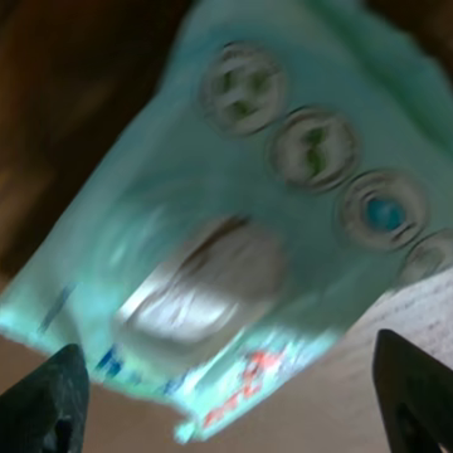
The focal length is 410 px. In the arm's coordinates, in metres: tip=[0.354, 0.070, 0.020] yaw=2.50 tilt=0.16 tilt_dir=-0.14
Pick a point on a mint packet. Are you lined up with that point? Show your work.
Mint packet: at (303, 183)
Where the gripper would land: (219, 374)
Offset right in the image ≈ 0.015 m
Offset up in the image ≈ 0.049 m
Image right, in the arm's axes = (cos(yaw), sin(yaw)) = (cos(2.50), sin(2.50)) = (-0.801, 0.598)
Image up, in the arm's axes = (-sin(yaw), cos(yaw)) = (-0.598, -0.801)
Move = offset right × image right + offset up × image up = 0.015 × (-0.801, 0.598) + 0.049 × (-0.598, -0.801) = (-0.041, -0.030) m
Target = tip + move = (0.354, 0.070) + (-0.041, -0.030) = (0.313, 0.040) m
Distance to move = √((-0.041)² + (-0.030)²) = 0.051 m
Lined up (within 0.02 m)? 0.051 ≥ 0.02, so no
